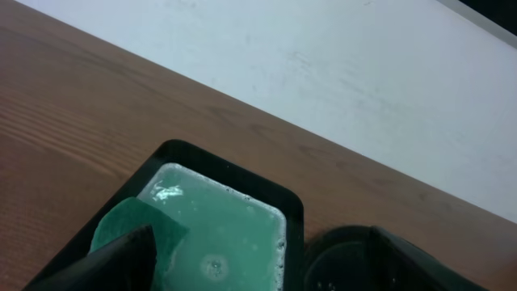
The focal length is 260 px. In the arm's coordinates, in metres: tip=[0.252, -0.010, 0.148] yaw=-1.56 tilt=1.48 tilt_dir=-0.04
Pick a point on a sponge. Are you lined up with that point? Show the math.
Sponge: at (133, 213)
Where the gripper would land if lowered straight down: below the image
Gap right in the image ~ -0.059 m
Gap up in the image ~ 0.094 m
Image right, in the arm's axes = (cos(yaw), sin(yaw)) = (cos(-1.56), sin(-1.56)) = (0.011, -1.000)
Image up, in the arm's axes = (-sin(yaw), cos(yaw)) = (1.000, 0.011)
Move = gap right * image right + gap up * image up = -0.059 * (0.011, -1.000) + 0.094 * (1.000, 0.011) = (0.093, 0.060) m
Target = tip + move = (0.252, -0.010) + (0.093, 0.060) = (0.345, 0.050) m
Distance to move = sqrt(0.093**2 + 0.060**2) = 0.111 m
Lined up (within 0.02 m)? 0.111 >= 0.02, so no
